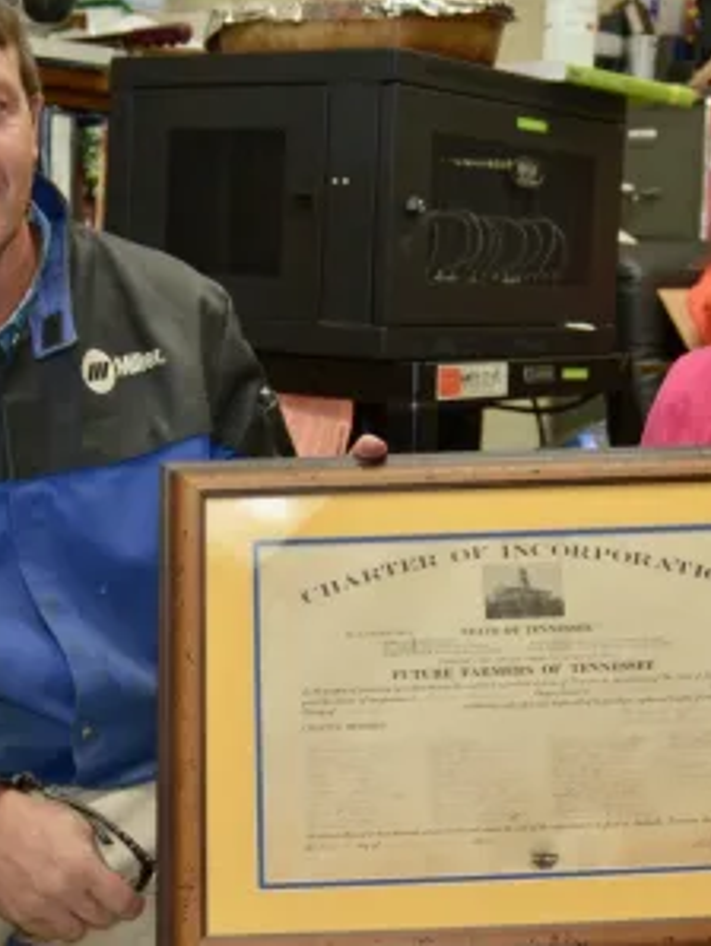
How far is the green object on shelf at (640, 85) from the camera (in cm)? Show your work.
Edge pixels: (565, 74), (699, 101)
True size ≈ 22.9 cm
Apparent size = sqrt((699 - 565)^2 + (101 - 74)^2) = 137 px
Focal length ≈ 1690 px
Distance from the camera = focal length * true size / apparent size = 1690 * 22.9 / 137 = 282.5 cm
